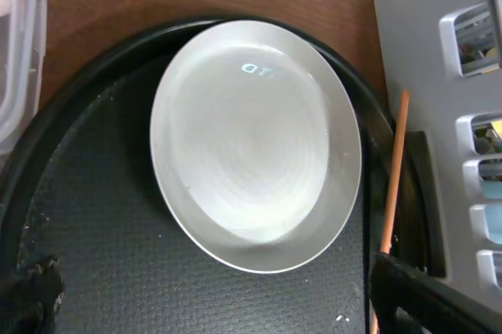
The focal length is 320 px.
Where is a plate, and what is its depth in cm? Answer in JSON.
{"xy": [255, 157], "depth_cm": 25.1}
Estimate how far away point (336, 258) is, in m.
0.278
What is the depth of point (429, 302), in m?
0.070
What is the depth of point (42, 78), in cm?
19.3
